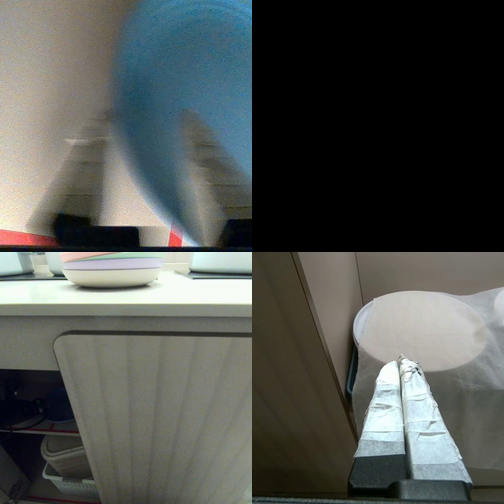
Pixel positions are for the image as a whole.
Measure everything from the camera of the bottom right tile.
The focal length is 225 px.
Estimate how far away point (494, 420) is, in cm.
38.6
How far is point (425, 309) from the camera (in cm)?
43.3
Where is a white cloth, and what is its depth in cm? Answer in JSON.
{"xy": [488, 399], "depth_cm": 35.4}
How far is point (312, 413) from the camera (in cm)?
37.2
